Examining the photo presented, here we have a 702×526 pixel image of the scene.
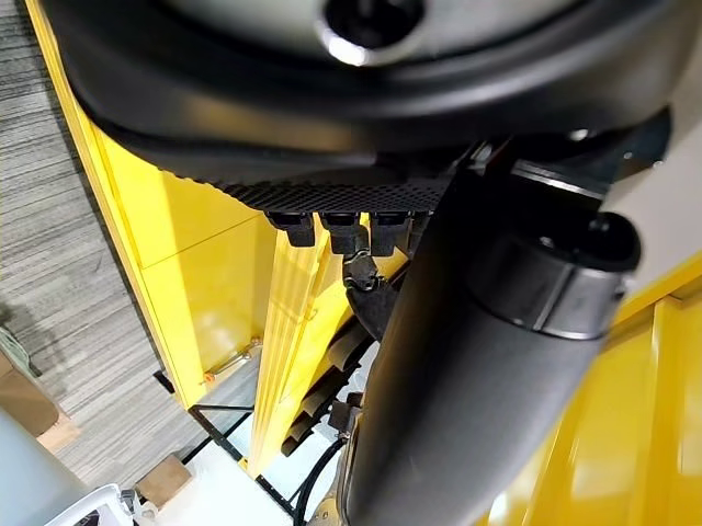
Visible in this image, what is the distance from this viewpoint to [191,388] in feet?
3.864

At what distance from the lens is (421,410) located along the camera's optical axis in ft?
0.212

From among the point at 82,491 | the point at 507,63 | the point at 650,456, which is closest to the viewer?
the point at 507,63

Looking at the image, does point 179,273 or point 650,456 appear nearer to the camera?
point 650,456

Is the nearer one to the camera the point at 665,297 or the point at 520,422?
the point at 520,422

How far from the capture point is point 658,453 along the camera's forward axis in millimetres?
357

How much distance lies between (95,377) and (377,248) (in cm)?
127.2

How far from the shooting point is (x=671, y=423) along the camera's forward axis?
1.253 ft

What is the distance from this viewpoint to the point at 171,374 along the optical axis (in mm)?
1029

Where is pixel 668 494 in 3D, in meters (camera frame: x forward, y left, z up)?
(0.328, -0.300, -0.222)

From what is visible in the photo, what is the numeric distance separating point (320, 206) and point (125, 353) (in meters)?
1.283

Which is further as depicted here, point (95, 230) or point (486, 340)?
point (95, 230)

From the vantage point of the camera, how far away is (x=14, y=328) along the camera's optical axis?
737 millimetres

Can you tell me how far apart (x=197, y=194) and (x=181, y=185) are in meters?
0.043

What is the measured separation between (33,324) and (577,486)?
113.3cm

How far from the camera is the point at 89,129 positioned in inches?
17.91

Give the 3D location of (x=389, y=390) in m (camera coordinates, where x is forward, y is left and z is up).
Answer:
(0.071, -0.005, -0.025)

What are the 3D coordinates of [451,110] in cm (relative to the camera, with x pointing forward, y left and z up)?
(4.3, -1.1, 2.1)

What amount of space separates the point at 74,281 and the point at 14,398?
0.924ft

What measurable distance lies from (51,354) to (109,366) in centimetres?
21.4

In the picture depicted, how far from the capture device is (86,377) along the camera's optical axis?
39.46 inches

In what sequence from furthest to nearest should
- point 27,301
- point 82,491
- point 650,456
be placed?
point 27,301 > point 82,491 > point 650,456

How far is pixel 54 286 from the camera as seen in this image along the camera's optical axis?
0.758 metres
